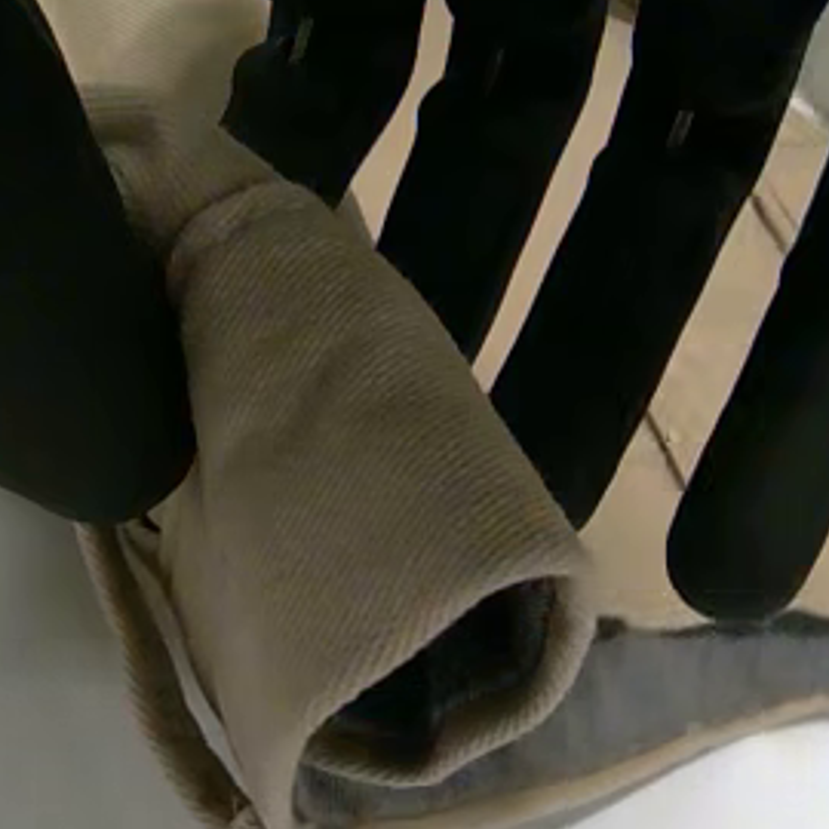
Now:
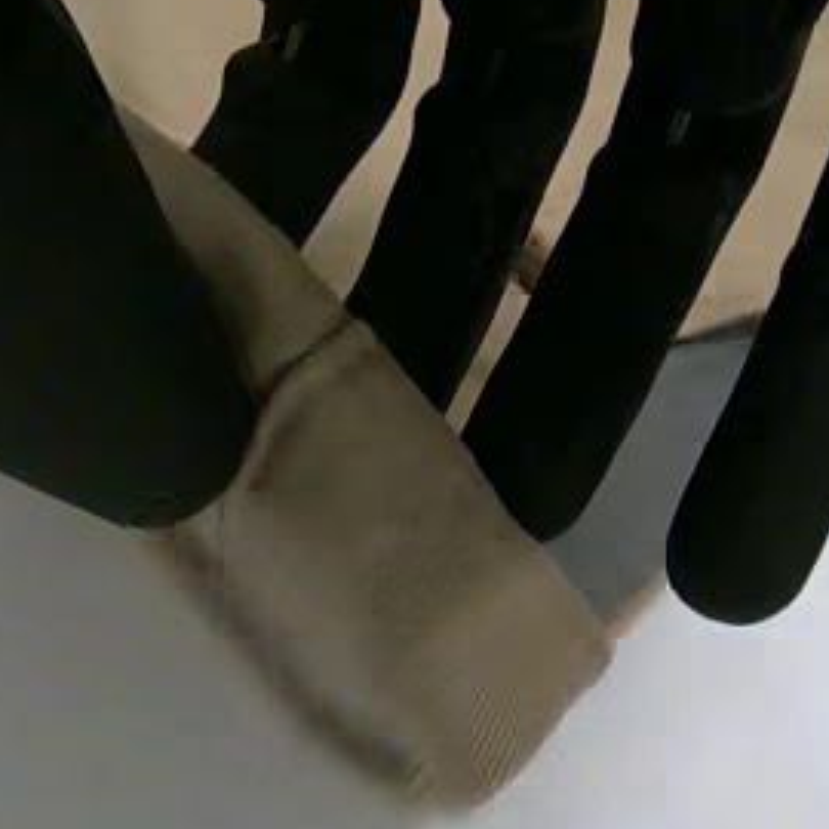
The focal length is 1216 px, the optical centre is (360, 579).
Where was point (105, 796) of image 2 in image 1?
out of view
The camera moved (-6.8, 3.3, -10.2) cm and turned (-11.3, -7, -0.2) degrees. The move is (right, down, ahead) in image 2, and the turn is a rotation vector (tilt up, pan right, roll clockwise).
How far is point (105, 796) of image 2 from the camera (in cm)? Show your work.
Match in image 1: out of view, so can't triangulate
Depth by eye ≈ 18.2 cm
